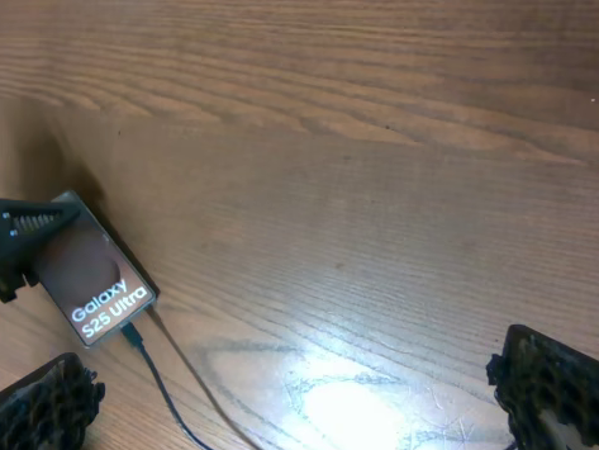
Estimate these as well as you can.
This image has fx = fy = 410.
Depth of pixel [160, 228] from the viewer, in centimeters? Answer in JSON. Answer: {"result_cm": 40.4}
Depth of pixel [50, 38] from the viewer, in centimeters? Answer in JSON. Answer: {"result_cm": 47.5}
Depth of pixel [120, 141] from the viewer, in centimeters? Answer in JSON. Answer: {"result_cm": 42.8}
Depth of pixel [131, 377] from the viewer, in centimeters? Answer in JSON. Answer: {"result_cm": 40.9}
